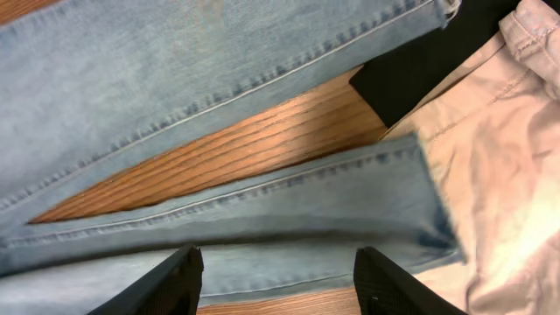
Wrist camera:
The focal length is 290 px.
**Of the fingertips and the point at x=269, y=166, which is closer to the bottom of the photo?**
The fingertips are closer to the bottom edge than the point at x=269, y=166.

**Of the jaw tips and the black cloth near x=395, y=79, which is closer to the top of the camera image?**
The black cloth near x=395, y=79 is nearer the top of the camera image than the jaw tips.

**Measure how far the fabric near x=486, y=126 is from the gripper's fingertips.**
About 225 millimetres straight-line.

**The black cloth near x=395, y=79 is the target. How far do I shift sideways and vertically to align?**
101 millimetres to the right and 30 millimetres up.

